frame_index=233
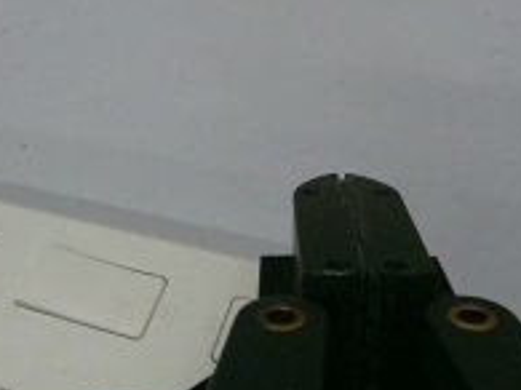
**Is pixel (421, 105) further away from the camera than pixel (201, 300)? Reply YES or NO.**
YES

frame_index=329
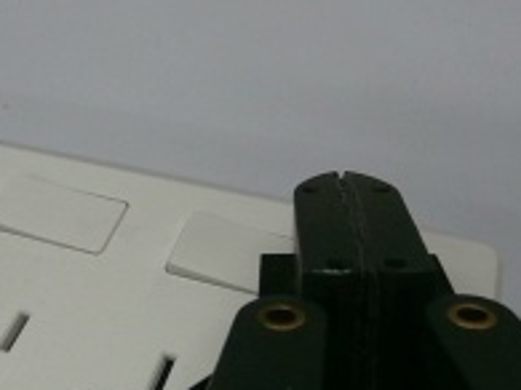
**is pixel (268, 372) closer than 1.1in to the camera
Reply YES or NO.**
NO

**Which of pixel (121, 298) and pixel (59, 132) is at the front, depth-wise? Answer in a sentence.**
Of the two, pixel (121, 298) and pixel (59, 132), the one nearest the camera is pixel (121, 298).

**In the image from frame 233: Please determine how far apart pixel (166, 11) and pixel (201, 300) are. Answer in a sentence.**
From pixel (166, 11) to pixel (201, 300) it is 5.2in.

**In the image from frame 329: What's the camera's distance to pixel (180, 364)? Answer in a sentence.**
The distance between the camera and pixel (180, 364) comes out to 4.1in.

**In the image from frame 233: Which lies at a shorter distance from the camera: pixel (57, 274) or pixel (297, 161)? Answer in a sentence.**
Between pixel (57, 274) and pixel (297, 161), the one closer to the camera is pixel (57, 274).

